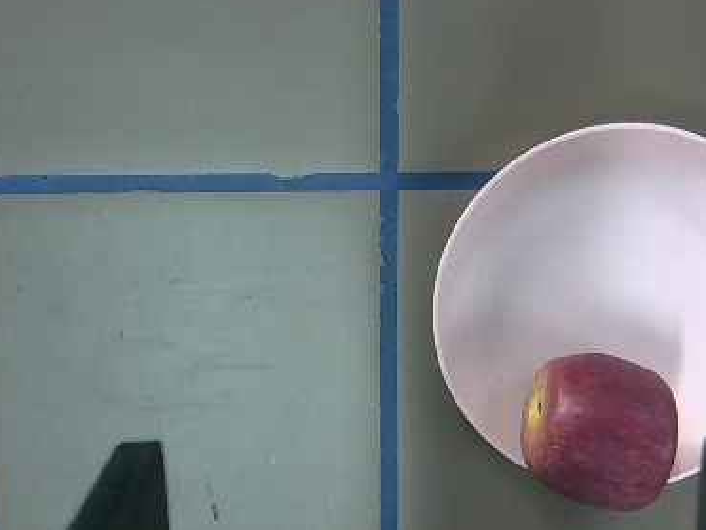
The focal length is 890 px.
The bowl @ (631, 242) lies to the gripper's right.
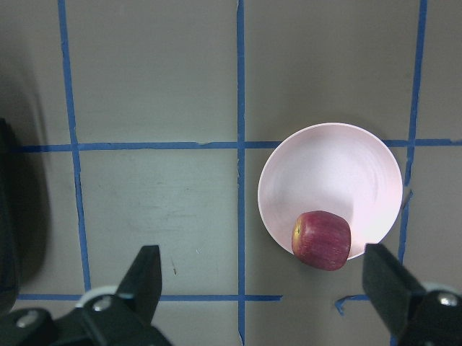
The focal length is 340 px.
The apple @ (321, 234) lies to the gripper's right.
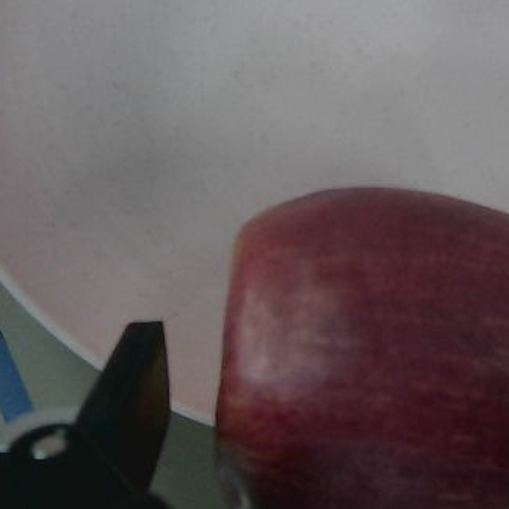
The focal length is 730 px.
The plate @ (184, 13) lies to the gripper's left.
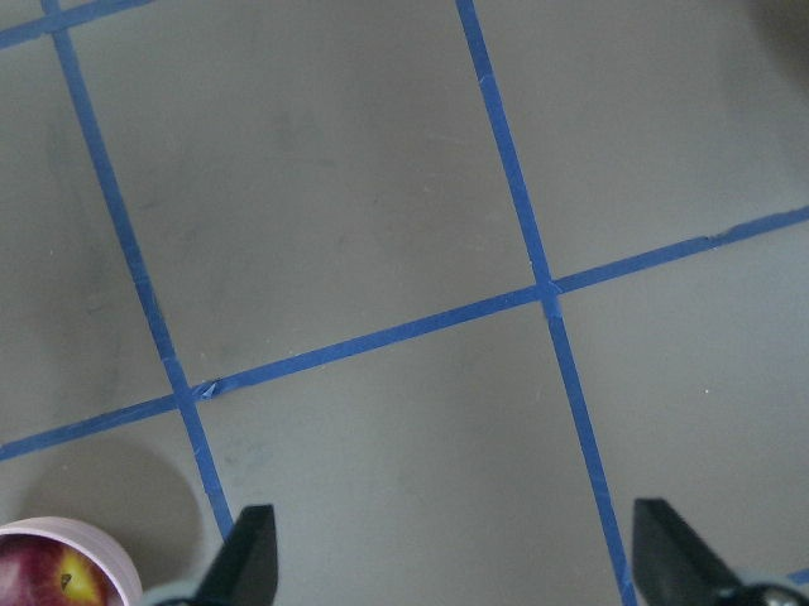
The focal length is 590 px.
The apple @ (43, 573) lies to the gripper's left.
